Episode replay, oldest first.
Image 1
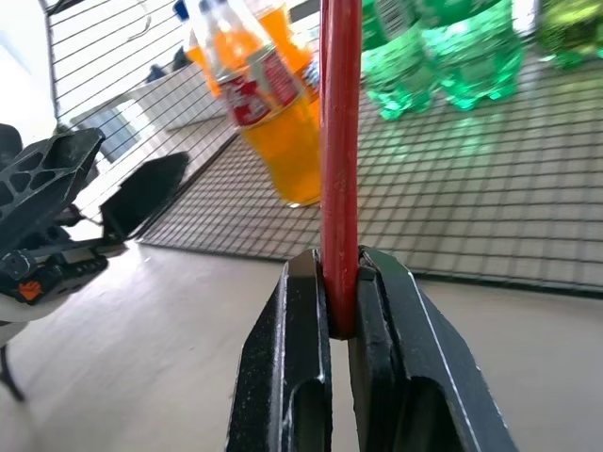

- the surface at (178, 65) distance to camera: 561mm.
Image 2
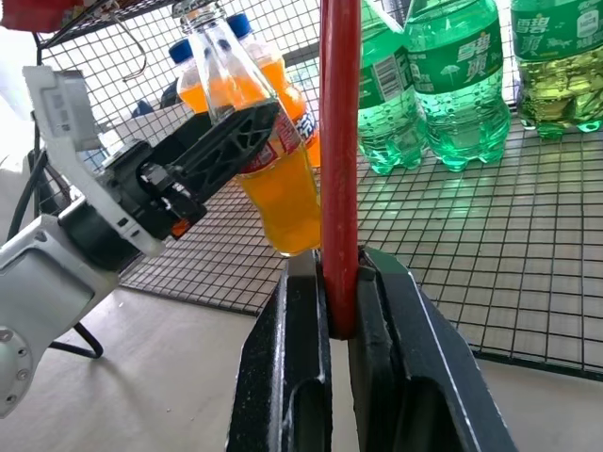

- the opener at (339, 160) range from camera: 73mm.
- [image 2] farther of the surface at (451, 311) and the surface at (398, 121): The surface at (398, 121).
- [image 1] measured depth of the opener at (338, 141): 75mm.
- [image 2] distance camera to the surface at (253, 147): 217mm.
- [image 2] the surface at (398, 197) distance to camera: 297mm.
